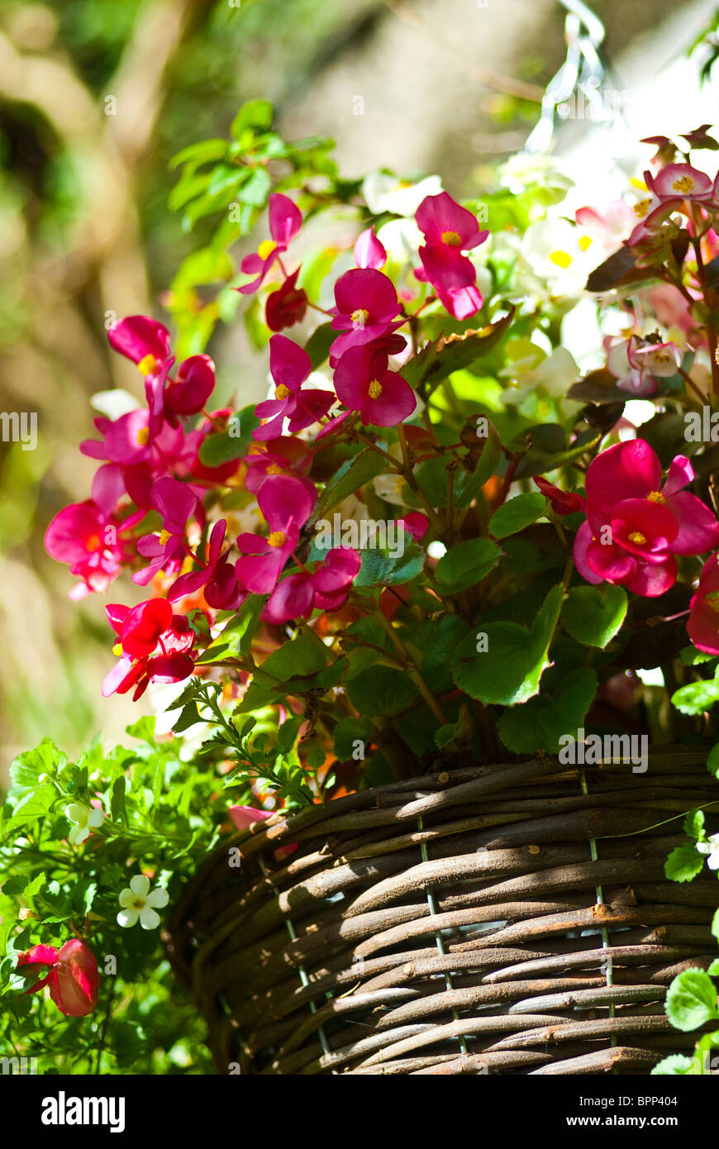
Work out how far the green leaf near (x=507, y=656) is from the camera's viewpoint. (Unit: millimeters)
632 millimeters
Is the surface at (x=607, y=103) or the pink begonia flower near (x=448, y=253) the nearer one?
The pink begonia flower near (x=448, y=253)
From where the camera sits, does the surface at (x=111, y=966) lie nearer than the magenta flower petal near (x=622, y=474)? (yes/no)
No
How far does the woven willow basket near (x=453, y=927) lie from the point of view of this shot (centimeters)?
63.1 centimeters
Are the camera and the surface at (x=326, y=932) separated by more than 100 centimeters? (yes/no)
No
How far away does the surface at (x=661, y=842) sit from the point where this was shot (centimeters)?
62.8 centimeters
